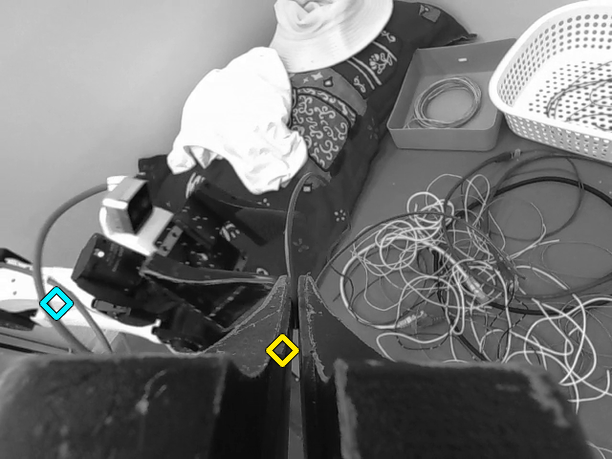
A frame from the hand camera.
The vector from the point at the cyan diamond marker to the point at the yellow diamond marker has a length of 52.4 centimeters.
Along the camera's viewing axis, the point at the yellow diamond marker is 7.9 centimeters out.
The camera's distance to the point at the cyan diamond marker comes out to 48.7 centimeters.
